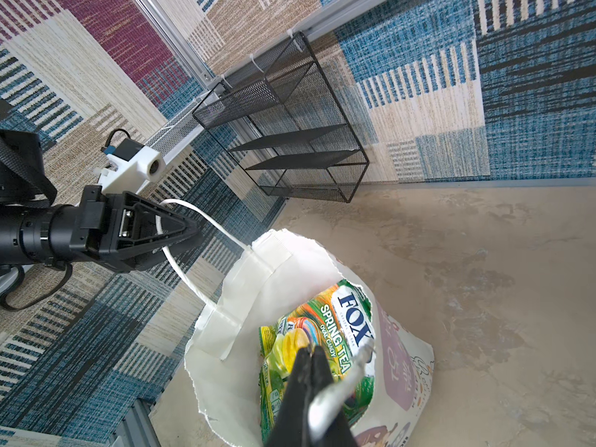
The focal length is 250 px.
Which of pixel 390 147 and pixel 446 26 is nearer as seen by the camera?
pixel 446 26

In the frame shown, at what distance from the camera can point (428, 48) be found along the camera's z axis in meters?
0.40

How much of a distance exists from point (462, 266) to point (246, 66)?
589 mm

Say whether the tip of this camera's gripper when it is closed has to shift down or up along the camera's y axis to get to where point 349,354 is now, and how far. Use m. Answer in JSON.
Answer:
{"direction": "down", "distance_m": 0.078}

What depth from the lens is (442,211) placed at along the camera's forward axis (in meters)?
0.50

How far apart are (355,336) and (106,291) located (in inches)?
25.18

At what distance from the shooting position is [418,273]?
0.46m

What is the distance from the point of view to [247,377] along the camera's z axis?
0.31 metres

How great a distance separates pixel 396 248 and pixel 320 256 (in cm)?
27.3

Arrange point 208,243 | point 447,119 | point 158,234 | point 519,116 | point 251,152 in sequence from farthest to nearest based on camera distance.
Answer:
point 251,152 → point 208,243 → point 447,119 → point 519,116 → point 158,234

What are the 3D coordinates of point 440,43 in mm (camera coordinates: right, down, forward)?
(230, -271, 390)

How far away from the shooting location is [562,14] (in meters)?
0.30

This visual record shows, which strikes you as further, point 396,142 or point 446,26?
point 396,142

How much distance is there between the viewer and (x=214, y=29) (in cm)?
59.6

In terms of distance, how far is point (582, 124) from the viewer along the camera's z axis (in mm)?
365

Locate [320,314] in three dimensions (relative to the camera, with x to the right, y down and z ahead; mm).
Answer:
(28, 100, 298)

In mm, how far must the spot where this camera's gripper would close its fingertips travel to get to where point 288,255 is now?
232

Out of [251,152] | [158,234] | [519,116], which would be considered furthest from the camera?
[251,152]

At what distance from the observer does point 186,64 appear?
711mm

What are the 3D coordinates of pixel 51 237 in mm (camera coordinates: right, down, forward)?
(-234, 13, 251)

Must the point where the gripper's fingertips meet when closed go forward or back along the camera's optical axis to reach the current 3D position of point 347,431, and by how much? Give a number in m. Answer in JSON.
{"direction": "back", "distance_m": 0.035}

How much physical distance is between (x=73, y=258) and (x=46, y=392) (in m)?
0.55

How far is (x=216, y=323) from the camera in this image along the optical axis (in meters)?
0.30

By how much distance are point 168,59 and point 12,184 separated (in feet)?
1.91

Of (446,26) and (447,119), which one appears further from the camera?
(447,119)

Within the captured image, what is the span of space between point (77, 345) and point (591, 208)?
1.02 meters

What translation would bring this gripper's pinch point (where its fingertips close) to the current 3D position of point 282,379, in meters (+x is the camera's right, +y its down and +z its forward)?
(-0.019, 0.101, 0.167)
